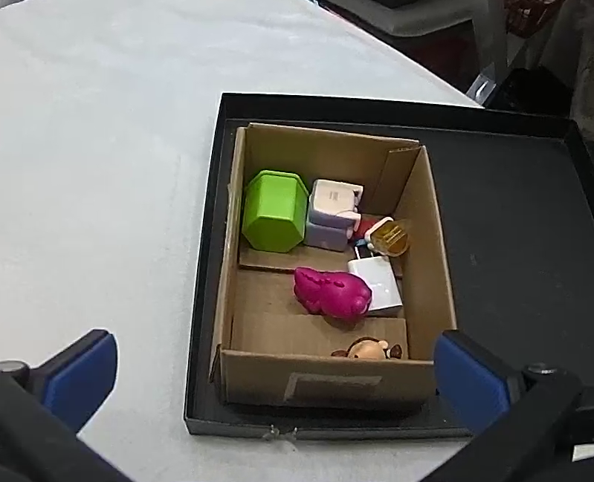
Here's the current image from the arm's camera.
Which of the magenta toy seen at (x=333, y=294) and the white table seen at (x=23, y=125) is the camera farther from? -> The white table
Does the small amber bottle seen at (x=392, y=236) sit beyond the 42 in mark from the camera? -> No
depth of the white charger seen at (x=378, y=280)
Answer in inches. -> About 17 in
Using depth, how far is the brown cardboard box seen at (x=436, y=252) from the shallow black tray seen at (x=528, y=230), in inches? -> About 7 in
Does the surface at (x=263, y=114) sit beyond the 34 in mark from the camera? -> No
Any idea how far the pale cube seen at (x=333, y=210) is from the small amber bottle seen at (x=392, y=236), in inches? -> About 2 in
